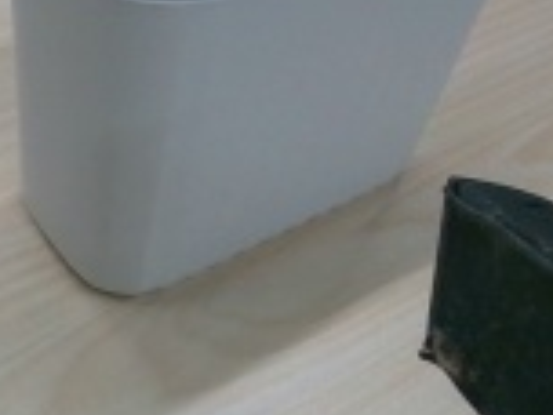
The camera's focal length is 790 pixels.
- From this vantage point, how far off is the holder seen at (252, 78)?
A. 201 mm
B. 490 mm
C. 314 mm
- A
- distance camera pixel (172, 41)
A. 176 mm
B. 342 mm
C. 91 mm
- A
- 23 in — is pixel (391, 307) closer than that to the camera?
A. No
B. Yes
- B
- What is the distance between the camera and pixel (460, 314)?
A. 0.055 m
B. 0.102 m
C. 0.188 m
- B
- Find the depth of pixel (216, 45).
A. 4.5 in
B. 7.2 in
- B
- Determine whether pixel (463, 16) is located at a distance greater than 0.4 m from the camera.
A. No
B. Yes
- A
